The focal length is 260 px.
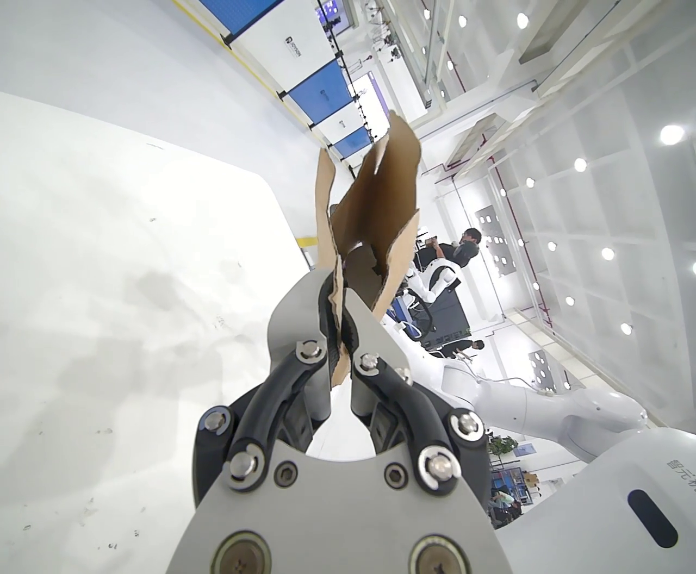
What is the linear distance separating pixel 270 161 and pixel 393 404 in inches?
120.99

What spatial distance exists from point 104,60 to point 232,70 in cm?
184.8

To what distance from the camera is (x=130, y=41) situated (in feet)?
4.603

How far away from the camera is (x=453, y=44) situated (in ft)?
17.452

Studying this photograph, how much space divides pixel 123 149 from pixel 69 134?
68 millimetres

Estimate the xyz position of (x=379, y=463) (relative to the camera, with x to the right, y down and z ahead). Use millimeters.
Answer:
(10, 41, 61)

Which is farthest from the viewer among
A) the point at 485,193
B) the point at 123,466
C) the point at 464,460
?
the point at 485,193

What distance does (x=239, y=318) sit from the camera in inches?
16.77

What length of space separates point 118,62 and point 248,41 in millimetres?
2183

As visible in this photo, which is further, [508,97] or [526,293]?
[526,293]

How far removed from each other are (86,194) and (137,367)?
0.654ft

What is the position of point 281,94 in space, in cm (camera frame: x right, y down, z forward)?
(-83.3, -288.7, 363.7)

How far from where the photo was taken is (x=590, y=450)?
0.402 m

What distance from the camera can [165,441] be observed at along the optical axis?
0.257 metres

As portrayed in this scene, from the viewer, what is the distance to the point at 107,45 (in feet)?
4.025

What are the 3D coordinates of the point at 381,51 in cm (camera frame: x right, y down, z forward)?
(96.6, -555.3, 565.3)

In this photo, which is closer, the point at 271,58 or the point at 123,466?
the point at 123,466

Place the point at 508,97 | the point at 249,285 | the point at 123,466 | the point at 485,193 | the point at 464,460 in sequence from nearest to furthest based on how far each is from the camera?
the point at 464,460
the point at 123,466
the point at 249,285
the point at 508,97
the point at 485,193

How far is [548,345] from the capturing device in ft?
21.267

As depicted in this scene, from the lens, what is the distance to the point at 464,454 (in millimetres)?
65

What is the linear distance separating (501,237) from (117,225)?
8264mm

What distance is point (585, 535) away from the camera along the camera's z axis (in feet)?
0.878

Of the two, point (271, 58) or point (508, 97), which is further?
point (508, 97)
